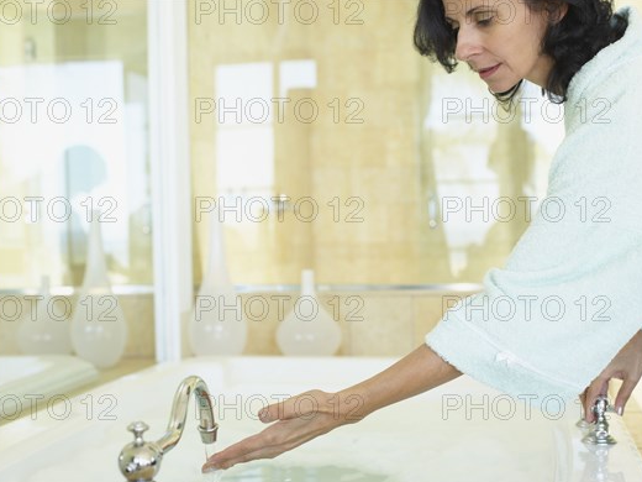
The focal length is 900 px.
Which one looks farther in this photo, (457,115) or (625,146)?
(457,115)

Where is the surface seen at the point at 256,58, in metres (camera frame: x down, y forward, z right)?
(-0.71, 3.53, -0.25)

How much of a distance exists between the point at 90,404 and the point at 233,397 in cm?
53

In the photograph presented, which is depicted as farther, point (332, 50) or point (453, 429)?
point (332, 50)

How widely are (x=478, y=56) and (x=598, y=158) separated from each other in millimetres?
251

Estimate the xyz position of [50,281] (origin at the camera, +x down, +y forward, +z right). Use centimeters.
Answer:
(10, 233, -70)

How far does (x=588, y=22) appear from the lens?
1.09 m

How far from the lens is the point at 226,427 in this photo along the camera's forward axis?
219 centimetres

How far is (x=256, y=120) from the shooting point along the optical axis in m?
3.53

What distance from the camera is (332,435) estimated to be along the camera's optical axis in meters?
2.05

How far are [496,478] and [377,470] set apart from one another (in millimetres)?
254

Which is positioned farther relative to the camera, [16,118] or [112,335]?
[112,335]

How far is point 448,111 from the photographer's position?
3463 millimetres

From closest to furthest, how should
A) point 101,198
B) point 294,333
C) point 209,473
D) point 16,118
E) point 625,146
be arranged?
point 625,146, point 209,473, point 16,118, point 101,198, point 294,333

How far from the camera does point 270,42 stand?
3.54 meters

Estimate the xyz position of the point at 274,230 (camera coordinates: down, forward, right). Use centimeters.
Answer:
(-4, 353, -18)

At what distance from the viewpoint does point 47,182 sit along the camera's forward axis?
2.25 m

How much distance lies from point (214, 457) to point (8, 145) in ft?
3.90

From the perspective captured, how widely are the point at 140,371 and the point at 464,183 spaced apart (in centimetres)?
147

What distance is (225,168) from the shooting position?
3499 mm

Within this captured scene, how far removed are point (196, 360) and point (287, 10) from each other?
1547mm

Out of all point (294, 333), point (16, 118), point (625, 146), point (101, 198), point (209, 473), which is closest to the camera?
point (625, 146)

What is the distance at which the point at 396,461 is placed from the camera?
1881mm
